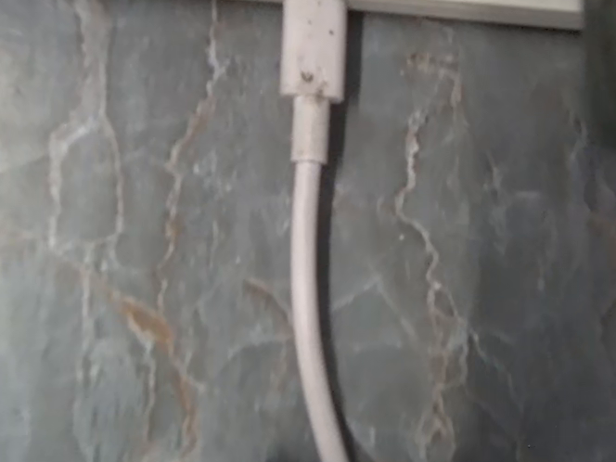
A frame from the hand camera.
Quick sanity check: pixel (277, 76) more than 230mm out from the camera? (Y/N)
N
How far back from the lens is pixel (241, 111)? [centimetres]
10.7cm
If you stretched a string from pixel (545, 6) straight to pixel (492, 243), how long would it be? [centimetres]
4.0cm
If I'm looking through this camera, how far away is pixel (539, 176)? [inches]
4.4in
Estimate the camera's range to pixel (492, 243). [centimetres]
11.0cm
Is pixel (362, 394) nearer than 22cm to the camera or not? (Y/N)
Y
